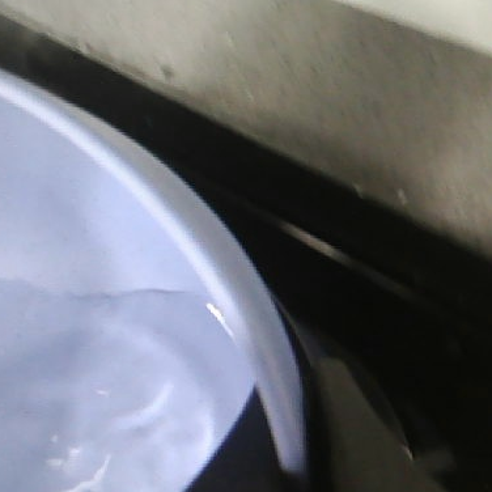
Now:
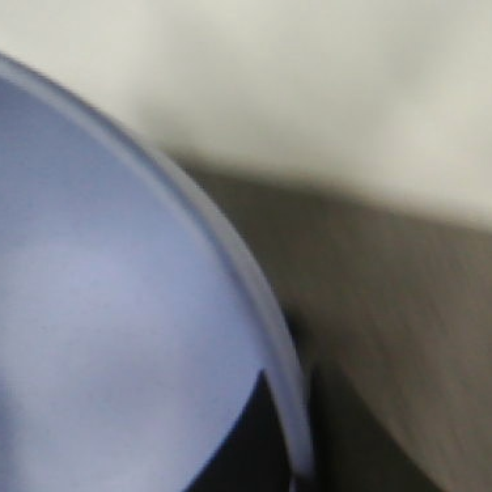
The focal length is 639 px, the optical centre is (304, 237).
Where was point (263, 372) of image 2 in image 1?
on the gripper
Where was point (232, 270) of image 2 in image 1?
moved
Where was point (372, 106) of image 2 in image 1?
out of view
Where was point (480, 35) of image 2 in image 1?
out of view
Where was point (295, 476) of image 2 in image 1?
on the gripper
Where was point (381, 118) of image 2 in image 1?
out of view
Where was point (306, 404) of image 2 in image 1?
on the gripper
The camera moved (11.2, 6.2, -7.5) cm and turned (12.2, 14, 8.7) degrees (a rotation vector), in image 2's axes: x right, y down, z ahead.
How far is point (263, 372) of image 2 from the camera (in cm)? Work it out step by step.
Match in image 1: it moves with the camera, so can't triangulate
Depth by eye ≈ 10.9 cm
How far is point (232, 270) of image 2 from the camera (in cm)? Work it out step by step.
Match in image 1: it moved, so can't triangulate
Depth by eye ≈ 12.9 cm
